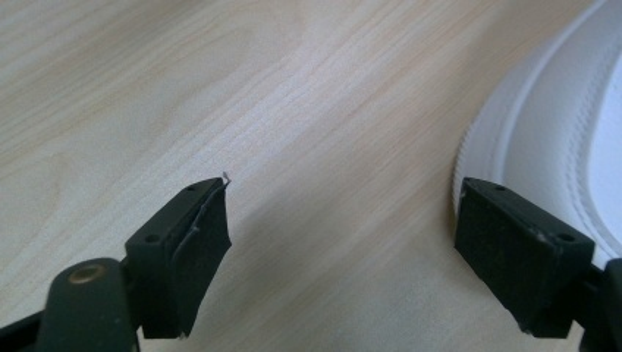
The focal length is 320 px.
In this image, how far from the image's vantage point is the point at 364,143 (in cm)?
14.3

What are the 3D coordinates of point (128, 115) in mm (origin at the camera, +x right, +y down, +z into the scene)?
(-77, -26, 134)

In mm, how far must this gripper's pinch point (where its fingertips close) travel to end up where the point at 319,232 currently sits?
29

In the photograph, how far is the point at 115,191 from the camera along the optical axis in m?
0.128

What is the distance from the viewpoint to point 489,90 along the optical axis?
154 millimetres

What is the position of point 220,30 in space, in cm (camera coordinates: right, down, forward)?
(-4.1, -6.6, 14.4)

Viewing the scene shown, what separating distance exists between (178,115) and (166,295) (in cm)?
9.1

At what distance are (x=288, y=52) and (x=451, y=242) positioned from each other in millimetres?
113

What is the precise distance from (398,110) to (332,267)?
0.252 ft

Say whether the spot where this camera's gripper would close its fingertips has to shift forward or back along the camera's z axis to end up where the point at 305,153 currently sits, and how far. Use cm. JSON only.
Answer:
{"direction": "forward", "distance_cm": 2.7}

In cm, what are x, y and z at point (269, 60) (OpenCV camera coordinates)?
(-1.8, -5.2, 14.4)

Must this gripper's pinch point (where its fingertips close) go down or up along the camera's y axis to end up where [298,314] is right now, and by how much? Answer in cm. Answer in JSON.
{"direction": "down", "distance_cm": 5.0}

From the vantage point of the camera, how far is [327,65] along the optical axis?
0.483 ft

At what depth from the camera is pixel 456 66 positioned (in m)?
0.154

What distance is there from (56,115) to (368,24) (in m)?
0.144

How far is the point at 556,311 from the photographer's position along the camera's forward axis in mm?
69

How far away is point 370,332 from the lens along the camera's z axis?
0.129 metres

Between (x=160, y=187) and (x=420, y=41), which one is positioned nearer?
(x=160, y=187)

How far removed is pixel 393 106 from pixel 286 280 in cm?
9.1

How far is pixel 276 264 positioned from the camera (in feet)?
0.428

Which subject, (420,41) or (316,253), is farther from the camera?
(420,41)

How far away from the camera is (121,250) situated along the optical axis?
0.125 meters

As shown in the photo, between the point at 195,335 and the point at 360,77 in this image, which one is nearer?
the point at 195,335

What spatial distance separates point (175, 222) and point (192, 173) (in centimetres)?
6.6

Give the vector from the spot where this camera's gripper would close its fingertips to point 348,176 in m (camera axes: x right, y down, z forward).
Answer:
(0.006, -0.006, 0.027)
